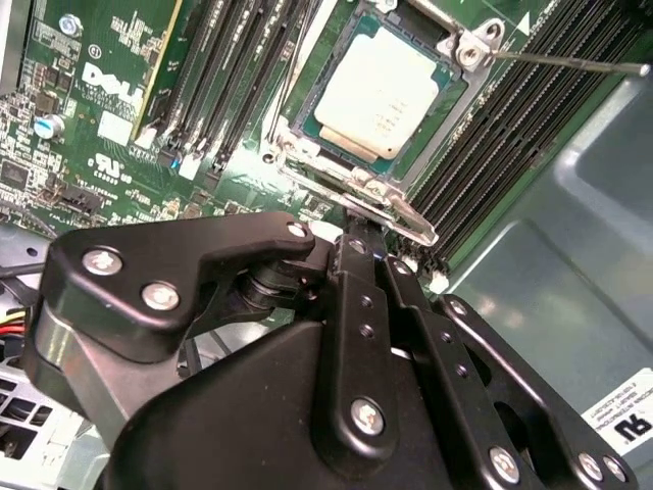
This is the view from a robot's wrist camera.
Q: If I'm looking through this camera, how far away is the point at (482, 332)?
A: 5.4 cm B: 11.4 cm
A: B
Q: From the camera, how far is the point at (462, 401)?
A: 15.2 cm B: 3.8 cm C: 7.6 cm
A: C
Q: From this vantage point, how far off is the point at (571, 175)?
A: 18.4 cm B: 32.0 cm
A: A
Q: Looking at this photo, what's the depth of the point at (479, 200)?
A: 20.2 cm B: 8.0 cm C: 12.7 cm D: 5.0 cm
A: A
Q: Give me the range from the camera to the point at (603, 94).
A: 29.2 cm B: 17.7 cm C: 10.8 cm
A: B
